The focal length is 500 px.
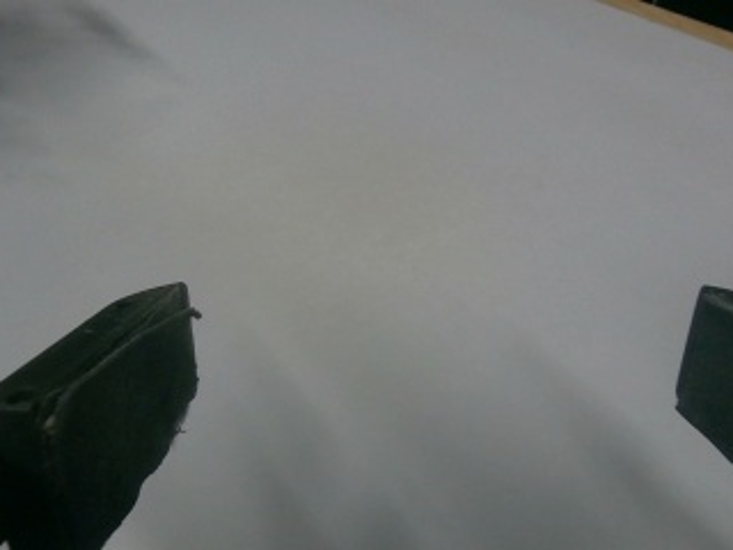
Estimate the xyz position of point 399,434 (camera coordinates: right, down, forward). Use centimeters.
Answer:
(1.1, 5.1, 15.8)

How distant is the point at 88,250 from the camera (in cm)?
20.8

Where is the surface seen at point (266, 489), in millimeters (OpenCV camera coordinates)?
(-29, 63, 146)

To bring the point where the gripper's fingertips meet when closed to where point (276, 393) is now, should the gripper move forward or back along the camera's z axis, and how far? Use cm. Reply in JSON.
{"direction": "forward", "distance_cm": 5.5}

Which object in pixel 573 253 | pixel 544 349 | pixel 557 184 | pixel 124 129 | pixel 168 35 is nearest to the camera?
pixel 544 349

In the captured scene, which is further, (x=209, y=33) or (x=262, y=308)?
(x=209, y=33)

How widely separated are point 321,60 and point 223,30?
0.081 meters

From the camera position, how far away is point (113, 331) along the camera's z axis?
7.1 centimetres

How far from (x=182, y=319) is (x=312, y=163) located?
0.180 metres

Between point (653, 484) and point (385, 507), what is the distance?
0.082m

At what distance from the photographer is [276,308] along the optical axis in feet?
0.624

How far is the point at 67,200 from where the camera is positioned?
22.8 cm

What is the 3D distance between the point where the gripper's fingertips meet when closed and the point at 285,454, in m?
0.074

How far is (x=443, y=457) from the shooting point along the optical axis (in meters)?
0.153

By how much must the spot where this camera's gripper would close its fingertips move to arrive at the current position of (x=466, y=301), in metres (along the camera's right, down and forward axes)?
(0.026, 0.004, 0.082)

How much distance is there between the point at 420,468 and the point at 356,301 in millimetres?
68

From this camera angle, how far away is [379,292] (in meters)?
0.196

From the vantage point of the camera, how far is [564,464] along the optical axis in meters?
0.152

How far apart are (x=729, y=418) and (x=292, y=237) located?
170 millimetres

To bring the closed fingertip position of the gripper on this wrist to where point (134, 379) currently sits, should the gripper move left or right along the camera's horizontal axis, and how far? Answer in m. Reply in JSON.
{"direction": "left", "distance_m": 0.045}

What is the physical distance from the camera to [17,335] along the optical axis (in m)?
0.180

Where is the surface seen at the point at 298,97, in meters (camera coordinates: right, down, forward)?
(-0.039, -0.104, 0.292)

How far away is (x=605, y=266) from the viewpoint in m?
0.208

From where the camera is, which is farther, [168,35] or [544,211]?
[168,35]

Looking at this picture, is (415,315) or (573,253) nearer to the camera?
(415,315)

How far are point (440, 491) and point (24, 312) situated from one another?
16.1 centimetres

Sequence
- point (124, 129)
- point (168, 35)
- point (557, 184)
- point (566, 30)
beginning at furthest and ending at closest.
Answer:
point (566, 30) → point (168, 35) → point (124, 129) → point (557, 184)
